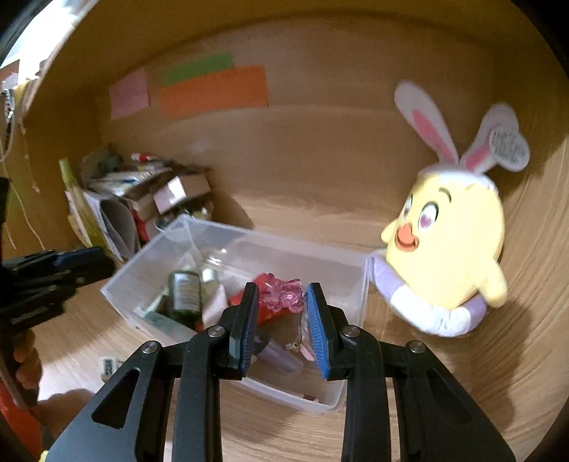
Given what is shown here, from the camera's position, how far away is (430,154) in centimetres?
22.7

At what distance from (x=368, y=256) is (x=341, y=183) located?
0.407ft

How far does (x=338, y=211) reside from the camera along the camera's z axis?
1.076ft

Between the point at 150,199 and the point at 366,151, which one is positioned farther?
the point at 150,199

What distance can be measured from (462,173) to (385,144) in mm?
119

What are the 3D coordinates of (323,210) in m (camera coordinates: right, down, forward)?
(0.067, -0.040, 0.335)

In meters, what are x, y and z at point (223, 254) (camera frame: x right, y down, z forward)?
(-0.082, 0.027, 0.311)

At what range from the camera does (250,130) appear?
0.296 m

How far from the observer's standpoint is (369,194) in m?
0.294

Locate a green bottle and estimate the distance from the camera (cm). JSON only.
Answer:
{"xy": [183, 293], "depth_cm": 21.9}

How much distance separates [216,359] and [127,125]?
50.5 cm

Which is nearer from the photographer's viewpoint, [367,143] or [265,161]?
[367,143]

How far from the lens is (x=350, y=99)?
228 millimetres

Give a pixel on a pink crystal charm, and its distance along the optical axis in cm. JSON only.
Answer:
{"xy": [280, 293], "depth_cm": 12.7}

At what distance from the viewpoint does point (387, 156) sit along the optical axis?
0.254 m

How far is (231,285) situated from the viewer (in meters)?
0.294

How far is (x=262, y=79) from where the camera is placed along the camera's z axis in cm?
24.4

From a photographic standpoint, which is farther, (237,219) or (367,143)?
(237,219)

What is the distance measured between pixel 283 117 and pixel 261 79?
65mm

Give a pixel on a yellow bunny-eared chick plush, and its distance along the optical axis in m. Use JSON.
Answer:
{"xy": [448, 248], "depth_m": 0.150}

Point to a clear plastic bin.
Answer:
[149,263]
